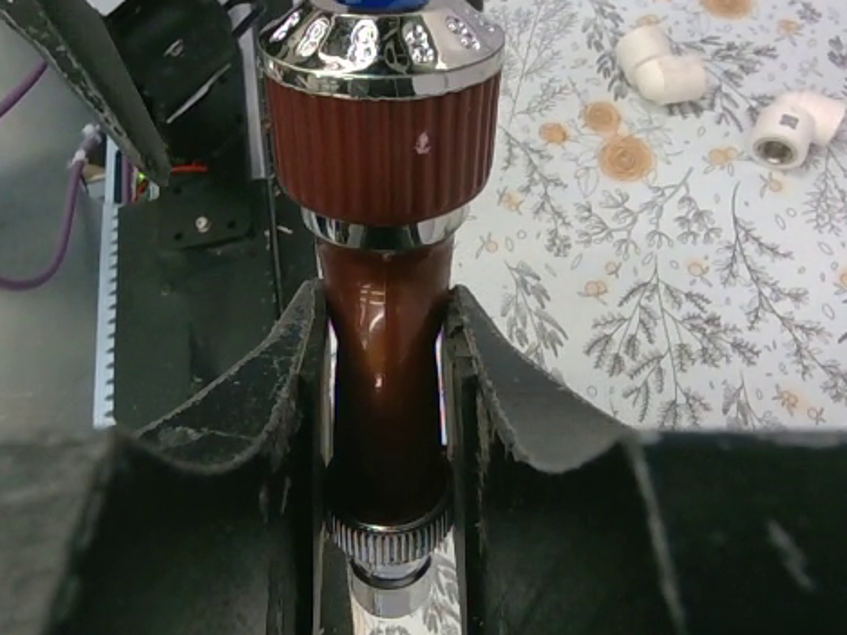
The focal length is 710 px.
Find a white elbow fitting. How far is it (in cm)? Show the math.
Location: (804, 120)
Opposite edges: (775, 168), (812, 93)
Size in pixels = sqrt((812 - 775)**2 + (168 - 93)**2) = 84 px
Real size ~ 5.5 cm
Distance from the camera = focal length * real size / size in pixels = 710 * 5.5 / 84 = 46.5 cm
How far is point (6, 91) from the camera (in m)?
0.621
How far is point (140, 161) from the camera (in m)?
0.172
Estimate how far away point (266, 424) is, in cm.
7.9
